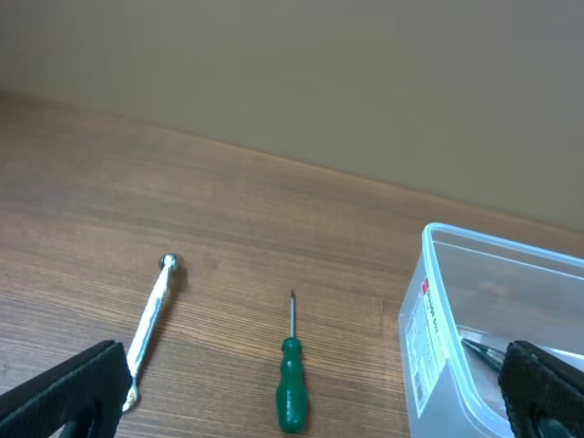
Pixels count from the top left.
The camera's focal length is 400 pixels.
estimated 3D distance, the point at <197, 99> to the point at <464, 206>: 435 mm
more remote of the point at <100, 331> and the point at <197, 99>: the point at <197, 99>
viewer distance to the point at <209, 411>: 256 mm
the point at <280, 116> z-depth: 585 mm
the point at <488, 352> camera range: 332 mm
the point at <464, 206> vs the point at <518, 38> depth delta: 114 mm
